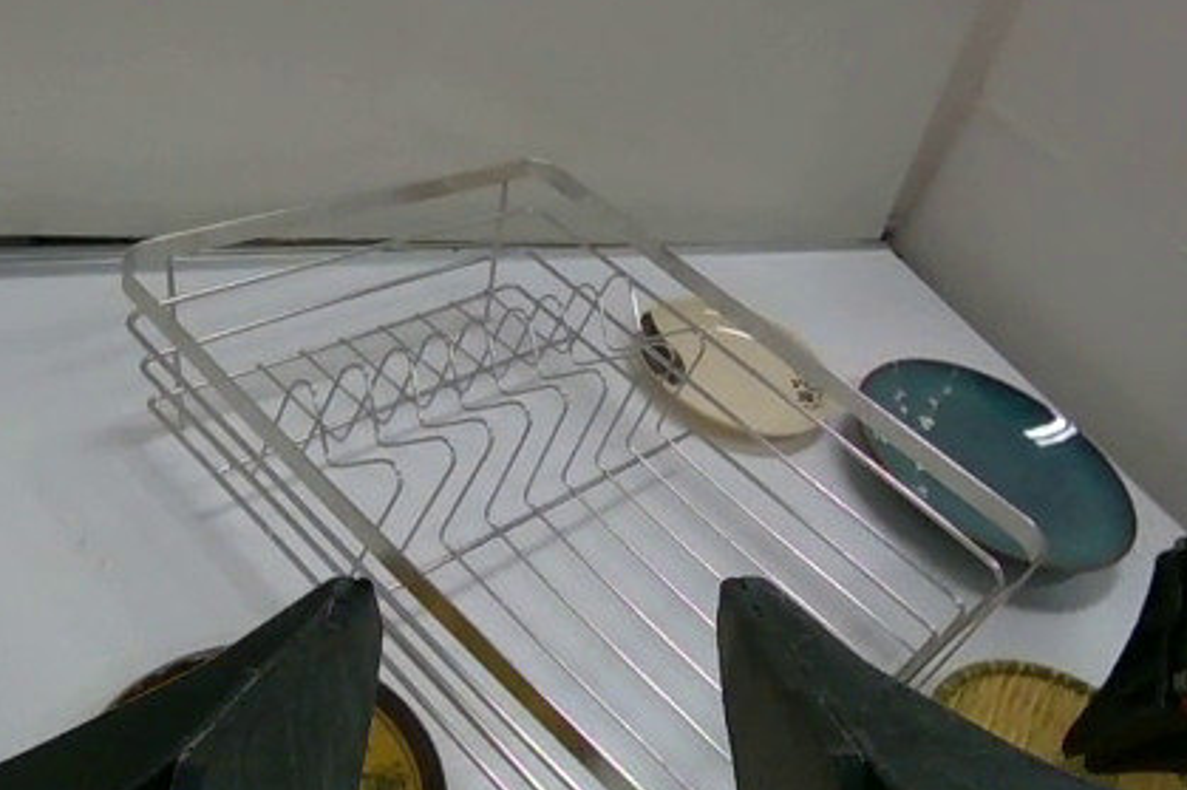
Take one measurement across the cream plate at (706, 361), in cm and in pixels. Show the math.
Actual size ≈ 14.7 cm
Edge pixels: (640, 314), (804, 435)
Size in the image = √((804 - 640)² + (435 - 314)²) = 204 px
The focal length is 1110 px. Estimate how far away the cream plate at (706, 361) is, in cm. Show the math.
Distance = focal length × actual size / size in the image = 1110 × 14.7 / 204 = 80.0 cm
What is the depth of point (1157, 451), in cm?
90.1
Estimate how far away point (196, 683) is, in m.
0.10
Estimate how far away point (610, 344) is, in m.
0.80
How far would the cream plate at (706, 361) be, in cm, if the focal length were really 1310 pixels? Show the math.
Distance = focal length × actual size / size in the image = 1310 × 14.7 / 204 = 94.4 cm
